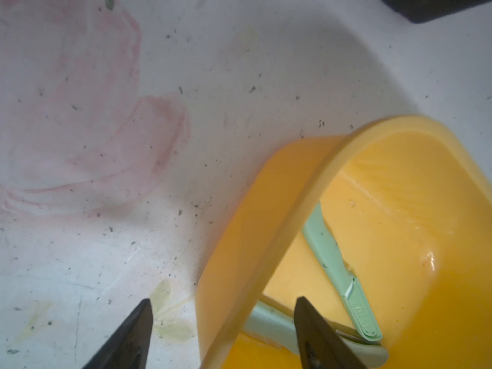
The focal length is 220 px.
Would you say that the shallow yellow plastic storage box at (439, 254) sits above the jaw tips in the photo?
yes
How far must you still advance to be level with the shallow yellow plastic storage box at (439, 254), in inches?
3.6
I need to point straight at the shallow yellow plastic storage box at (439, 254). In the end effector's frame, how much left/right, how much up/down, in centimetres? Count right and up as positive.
+20.0, -5.4
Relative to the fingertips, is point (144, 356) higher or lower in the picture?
lower
